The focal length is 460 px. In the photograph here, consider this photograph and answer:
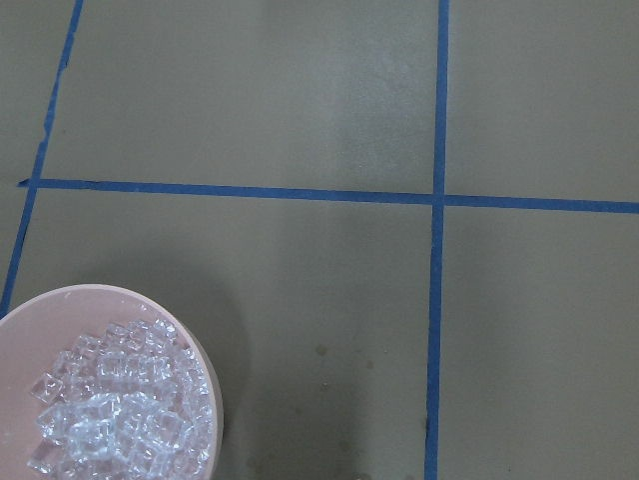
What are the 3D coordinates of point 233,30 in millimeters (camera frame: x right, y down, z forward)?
(-93, -221, 492)

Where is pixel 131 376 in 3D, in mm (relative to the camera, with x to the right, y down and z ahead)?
(-154, 112, 376)

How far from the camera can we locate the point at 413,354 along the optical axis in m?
0.393

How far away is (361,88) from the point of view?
1.506ft

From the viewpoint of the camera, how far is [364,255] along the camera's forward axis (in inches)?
16.47

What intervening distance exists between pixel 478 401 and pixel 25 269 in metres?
0.437

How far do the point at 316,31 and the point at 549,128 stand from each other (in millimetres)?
251

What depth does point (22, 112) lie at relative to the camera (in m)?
0.495

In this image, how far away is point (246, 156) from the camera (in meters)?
0.455

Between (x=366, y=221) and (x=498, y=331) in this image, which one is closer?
(x=498, y=331)

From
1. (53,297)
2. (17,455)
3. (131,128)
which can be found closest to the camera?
(53,297)

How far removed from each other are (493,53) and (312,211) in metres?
0.238

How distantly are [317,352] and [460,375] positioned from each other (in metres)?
0.122

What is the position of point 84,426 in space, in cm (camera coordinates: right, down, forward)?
(-17.7, 14.1, 34.5)

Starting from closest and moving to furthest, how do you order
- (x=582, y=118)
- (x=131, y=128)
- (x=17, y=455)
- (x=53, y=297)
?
(x=53, y=297)
(x=17, y=455)
(x=582, y=118)
(x=131, y=128)

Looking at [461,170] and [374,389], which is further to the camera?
[461,170]

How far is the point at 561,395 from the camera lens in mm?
373

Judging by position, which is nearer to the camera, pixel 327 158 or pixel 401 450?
pixel 401 450

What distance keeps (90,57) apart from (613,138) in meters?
0.536

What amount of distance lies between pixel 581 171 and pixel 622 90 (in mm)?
93

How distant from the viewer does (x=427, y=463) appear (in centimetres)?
37.2

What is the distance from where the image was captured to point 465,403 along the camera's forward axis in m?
0.380

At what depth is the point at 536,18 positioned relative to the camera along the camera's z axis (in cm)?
45.8
